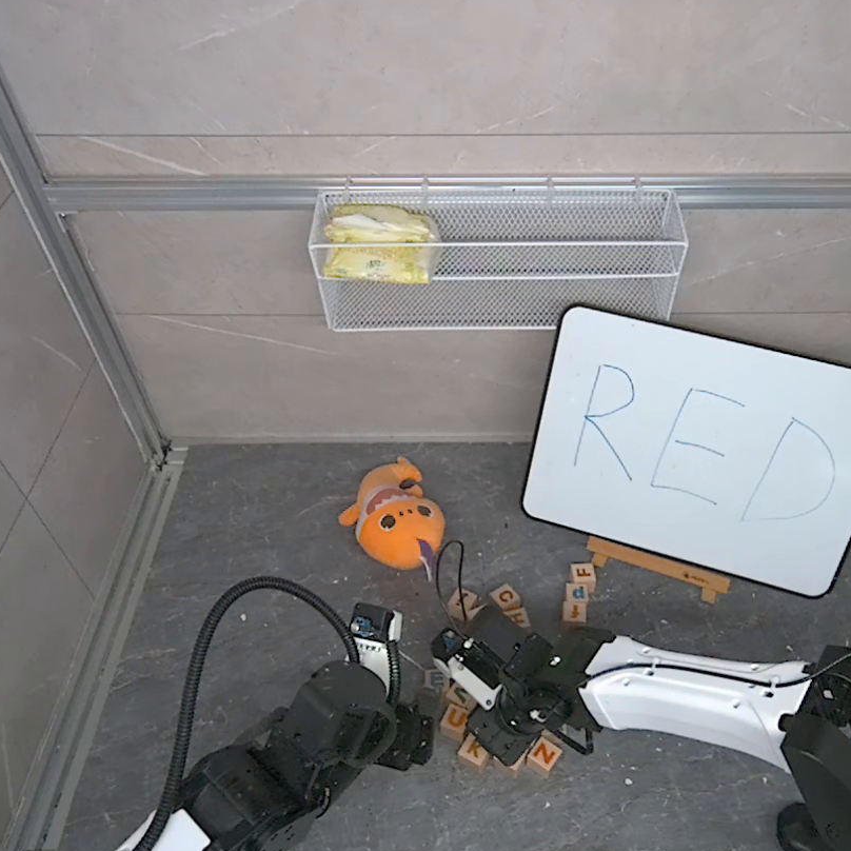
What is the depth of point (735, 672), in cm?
55.6
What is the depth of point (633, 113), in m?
0.87
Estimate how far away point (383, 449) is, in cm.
122.6
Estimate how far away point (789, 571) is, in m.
0.97
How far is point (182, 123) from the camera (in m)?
0.89
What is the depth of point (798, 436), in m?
0.92
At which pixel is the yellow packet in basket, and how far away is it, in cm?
(388, 245), 89.4 cm
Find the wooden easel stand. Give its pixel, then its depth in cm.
(711, 585), 101.0 cm
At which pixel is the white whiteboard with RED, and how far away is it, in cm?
(653, 438), 97.3 cm
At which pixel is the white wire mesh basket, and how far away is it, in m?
(424, 255), 0.894 m
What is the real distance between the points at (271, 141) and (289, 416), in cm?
44.1
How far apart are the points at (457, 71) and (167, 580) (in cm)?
75.7
